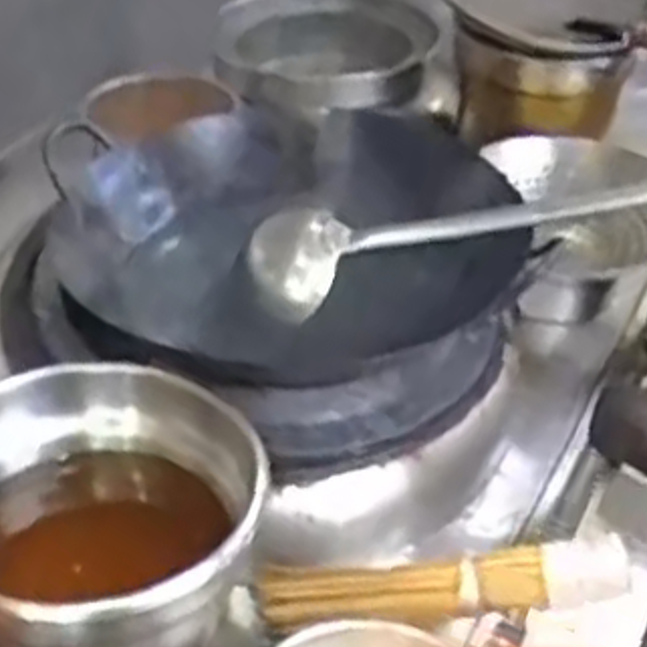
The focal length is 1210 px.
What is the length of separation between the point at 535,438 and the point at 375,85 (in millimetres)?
558

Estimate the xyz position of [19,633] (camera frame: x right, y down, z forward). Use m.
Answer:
(-0.181, 0.184, 0.717)

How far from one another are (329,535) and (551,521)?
219 millimetres

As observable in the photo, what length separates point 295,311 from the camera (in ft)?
3.595

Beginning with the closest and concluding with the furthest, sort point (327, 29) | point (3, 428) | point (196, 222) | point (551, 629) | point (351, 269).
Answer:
point (3, 428) → point (551, 629) → point (351, 269) → point (196, 222) → point (327, 29)

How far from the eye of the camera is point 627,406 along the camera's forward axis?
1024 millimetres

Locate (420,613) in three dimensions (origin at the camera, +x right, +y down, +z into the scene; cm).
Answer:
(7.4, 22.3, 94.1)

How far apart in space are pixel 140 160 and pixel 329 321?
0.278m

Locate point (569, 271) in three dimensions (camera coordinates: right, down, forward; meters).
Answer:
(0.256, -0.055, 1.280)

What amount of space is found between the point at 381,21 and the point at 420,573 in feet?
3.069

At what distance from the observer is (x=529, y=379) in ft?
3.980

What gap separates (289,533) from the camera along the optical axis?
1.013 meters

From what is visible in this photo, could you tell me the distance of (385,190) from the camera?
118.6 cm

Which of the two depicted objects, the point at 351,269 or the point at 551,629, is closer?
the point at 551,629

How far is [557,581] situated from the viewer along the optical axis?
95.3 cm

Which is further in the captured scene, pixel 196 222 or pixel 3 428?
pixel 196 222

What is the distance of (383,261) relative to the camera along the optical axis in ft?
3.535

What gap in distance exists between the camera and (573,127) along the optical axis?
1.401 m

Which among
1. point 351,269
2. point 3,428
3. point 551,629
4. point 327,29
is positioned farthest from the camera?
point 327,29

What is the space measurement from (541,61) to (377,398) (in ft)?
1.786

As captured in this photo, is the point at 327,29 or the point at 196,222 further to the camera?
the point at 327,29

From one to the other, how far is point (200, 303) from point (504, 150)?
0.454m

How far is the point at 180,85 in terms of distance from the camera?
1430mm
